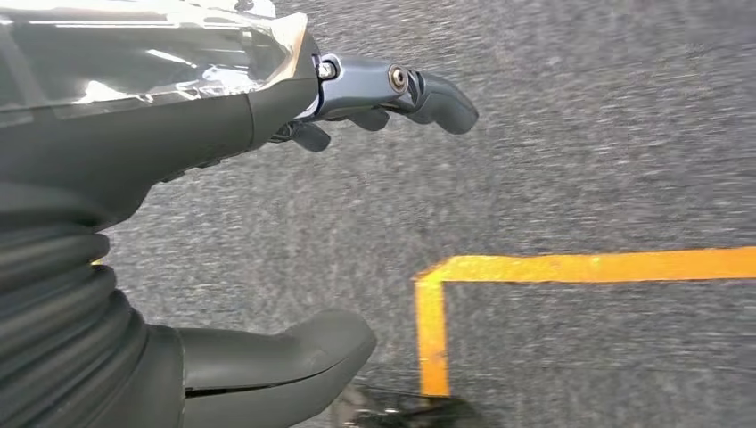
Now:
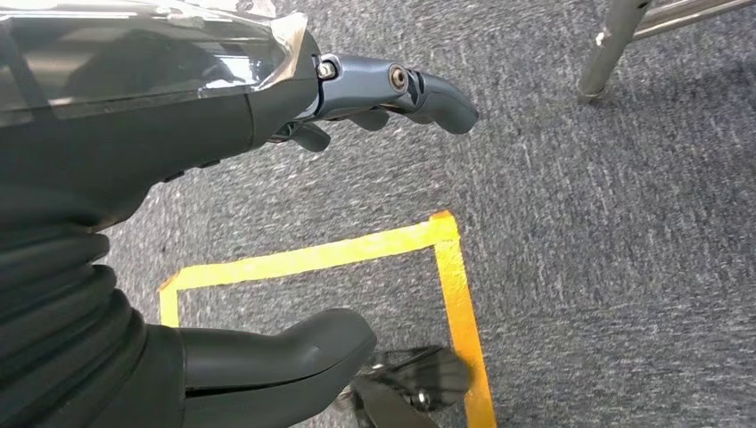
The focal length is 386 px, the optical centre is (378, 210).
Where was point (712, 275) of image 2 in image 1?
out of view
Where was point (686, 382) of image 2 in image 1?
out of view
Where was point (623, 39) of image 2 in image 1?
out of view
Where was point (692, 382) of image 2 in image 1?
out of view
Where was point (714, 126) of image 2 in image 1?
out of view
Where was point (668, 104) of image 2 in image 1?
out of view
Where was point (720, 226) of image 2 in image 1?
out of view
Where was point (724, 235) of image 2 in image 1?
out of view
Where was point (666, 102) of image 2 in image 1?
out of view
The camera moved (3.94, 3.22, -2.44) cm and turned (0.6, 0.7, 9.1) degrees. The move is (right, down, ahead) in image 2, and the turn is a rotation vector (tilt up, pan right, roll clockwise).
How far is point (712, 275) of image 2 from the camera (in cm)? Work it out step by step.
Match in image 1: out of view, so can't triangulate
Depth by eye ≈ 20.0 cm
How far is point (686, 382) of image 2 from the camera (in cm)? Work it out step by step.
Match in image 1: out of view, so can't triangulate
Depth by eye ≈ 19.5 cm
